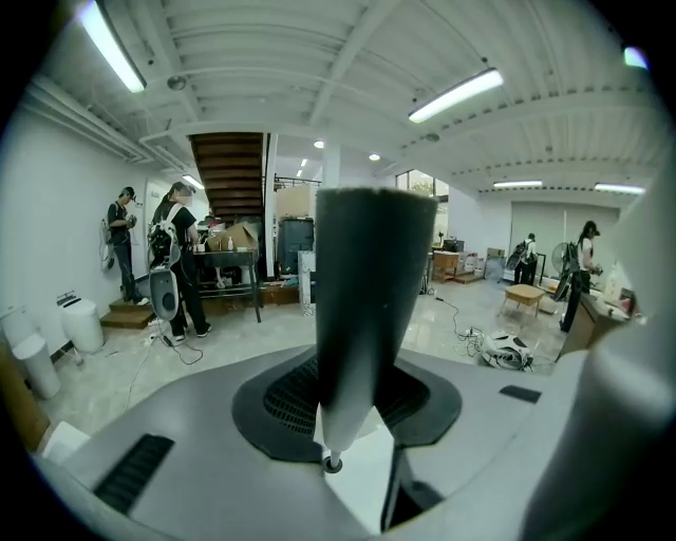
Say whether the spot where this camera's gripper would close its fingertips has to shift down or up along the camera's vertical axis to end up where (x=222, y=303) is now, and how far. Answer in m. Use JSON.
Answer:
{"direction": "down", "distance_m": 0.441}

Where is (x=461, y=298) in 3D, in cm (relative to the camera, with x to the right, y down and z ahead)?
(233.6, 55.5, 267.9)

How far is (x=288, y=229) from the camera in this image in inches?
94.96

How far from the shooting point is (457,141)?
2.010 meters

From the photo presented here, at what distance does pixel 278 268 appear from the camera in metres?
2.563

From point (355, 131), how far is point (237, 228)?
2.514 m

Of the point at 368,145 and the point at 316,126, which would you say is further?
the point at 368,145

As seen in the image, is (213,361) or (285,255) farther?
(285,255)

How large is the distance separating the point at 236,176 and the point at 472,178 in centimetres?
577.3

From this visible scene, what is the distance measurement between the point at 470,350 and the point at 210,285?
10.518 ft

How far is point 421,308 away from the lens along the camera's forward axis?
2333 millimetres

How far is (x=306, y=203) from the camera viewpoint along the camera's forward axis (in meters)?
3.465

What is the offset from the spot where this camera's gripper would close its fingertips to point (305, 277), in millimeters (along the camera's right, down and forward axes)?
(-450, 36, 1838)

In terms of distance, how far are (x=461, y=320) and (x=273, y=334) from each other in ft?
8.004

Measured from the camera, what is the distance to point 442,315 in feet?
6.792

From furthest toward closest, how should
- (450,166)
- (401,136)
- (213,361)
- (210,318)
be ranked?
(450,166), (401,136), (210,318), (213,361)

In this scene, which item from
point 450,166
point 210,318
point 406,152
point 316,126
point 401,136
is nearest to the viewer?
point 210,318

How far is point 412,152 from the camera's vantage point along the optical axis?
266.4 cm

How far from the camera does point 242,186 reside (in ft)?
9.245

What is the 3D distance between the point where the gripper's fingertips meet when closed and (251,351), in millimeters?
1640

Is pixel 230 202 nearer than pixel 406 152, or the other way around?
pixel 406 152

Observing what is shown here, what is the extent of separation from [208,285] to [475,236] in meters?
7.285

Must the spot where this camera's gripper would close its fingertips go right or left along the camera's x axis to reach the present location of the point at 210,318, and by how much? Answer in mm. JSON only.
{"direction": "left", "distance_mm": 1741}

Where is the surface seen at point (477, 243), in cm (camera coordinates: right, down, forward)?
(479.9, -93.9, 458.7)

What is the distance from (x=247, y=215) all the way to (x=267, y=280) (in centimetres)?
226.5

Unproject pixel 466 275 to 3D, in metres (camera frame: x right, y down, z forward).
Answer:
(3.767, 0.153, 4.114)

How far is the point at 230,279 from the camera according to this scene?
2.087 metres
